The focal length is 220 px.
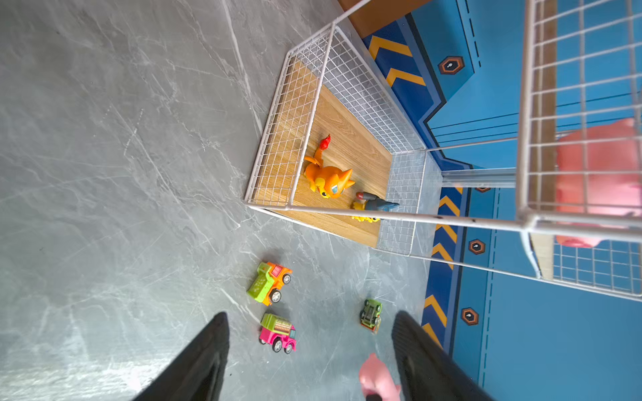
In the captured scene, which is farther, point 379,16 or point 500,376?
point 500,376

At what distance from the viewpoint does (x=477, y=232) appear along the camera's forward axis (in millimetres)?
724

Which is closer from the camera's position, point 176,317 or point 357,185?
point 176,317

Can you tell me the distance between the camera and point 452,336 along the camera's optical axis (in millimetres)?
675

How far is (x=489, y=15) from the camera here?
14.07 inches

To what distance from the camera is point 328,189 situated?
0.27 metres

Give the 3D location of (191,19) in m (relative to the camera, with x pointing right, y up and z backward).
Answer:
(-0.118, 0.162, -0.219)

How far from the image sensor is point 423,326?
0.73 m

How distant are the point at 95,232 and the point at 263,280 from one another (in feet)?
0.51

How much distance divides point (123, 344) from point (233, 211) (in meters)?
0.14

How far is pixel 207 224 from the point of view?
9.29 inches

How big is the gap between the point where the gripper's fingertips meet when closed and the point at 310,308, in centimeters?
27.6

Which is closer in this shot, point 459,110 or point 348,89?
point 348,89

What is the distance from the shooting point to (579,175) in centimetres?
9.7

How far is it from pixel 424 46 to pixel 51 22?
505 mm

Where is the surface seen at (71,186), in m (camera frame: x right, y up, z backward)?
(-0.180, 0.007, -0.167)

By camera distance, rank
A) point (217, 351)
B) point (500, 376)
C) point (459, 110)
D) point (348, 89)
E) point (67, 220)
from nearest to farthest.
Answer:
point (217, 351) < point (67, 220) < point (348, 89) < point (459, 110) < point (500, 376)

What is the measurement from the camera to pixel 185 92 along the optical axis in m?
0.22

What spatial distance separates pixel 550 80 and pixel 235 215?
0.26m

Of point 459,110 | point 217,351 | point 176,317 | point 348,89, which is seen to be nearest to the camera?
point 217,351

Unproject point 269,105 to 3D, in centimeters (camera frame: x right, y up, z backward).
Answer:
(-5.5, 10.8, -28.4)

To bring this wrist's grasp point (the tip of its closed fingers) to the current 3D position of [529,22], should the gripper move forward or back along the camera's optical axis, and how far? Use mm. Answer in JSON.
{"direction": "forward", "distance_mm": 19}

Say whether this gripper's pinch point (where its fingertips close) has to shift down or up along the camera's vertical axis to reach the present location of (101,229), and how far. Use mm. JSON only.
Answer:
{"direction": "up", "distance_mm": 26}

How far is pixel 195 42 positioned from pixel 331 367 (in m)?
0.47

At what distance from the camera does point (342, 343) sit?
0.41 meters

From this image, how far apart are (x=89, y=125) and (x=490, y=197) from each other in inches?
37.09

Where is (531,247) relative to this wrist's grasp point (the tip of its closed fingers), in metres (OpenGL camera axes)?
(0.139, 0.021, -0.048)
